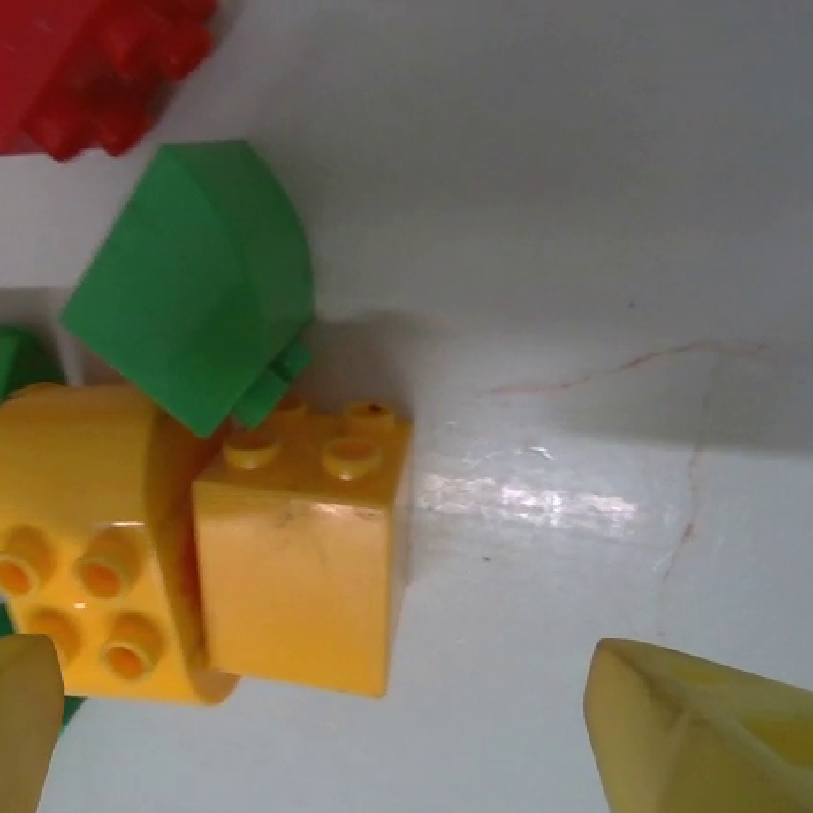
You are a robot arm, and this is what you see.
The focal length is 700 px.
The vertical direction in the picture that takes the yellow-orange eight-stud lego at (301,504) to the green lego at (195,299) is up.
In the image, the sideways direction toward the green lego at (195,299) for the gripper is left.
